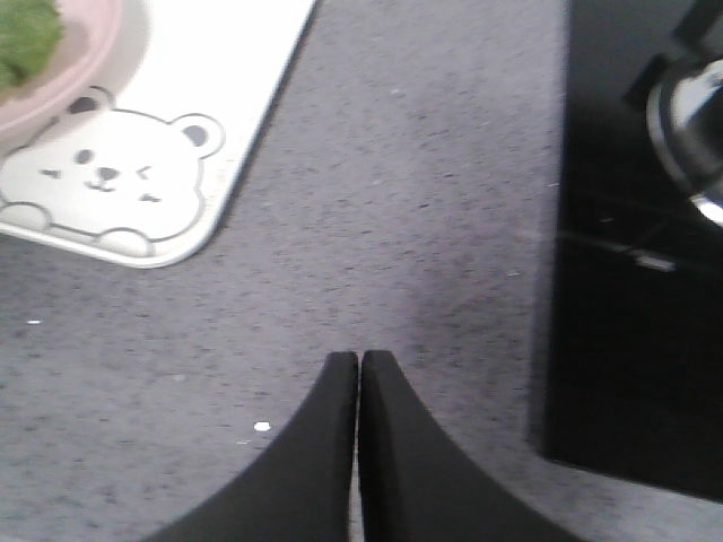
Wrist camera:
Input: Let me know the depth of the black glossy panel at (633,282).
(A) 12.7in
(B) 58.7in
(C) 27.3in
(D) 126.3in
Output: A
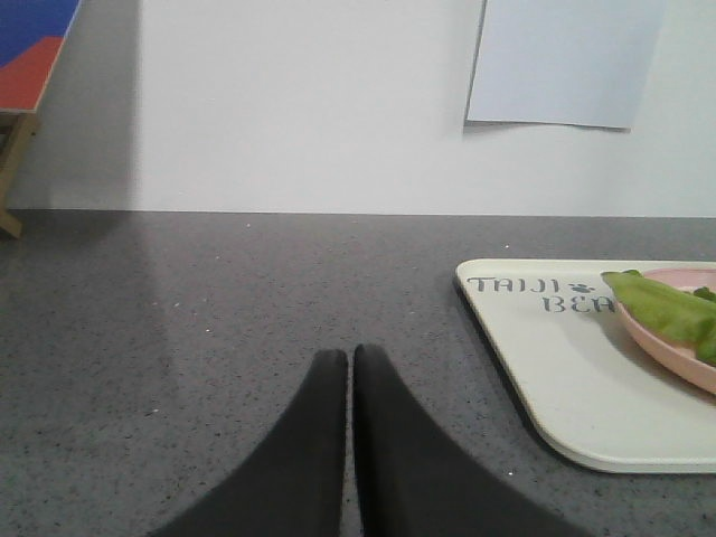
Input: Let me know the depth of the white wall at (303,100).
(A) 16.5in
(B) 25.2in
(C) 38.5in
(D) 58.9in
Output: B
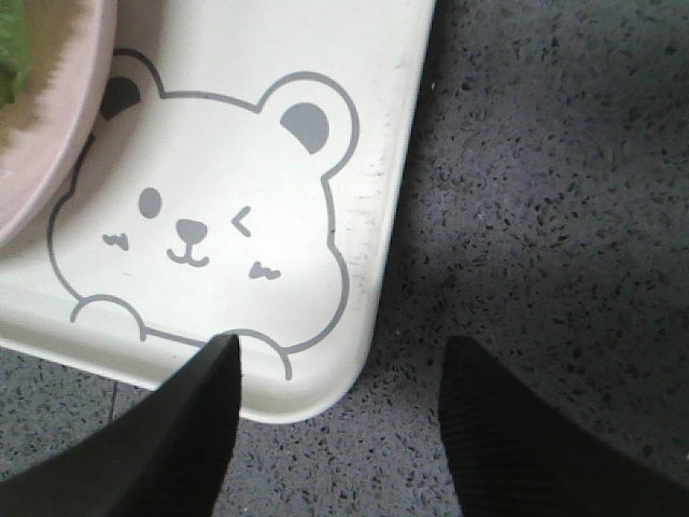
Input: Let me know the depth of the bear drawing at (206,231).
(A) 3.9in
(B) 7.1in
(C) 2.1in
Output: B
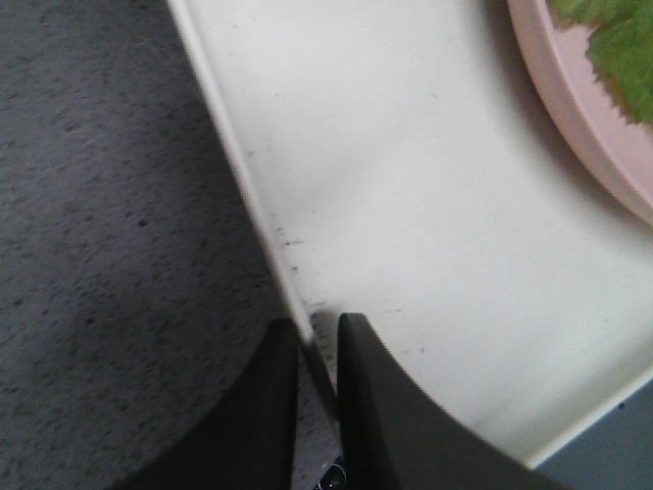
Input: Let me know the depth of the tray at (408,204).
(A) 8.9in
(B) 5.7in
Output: B
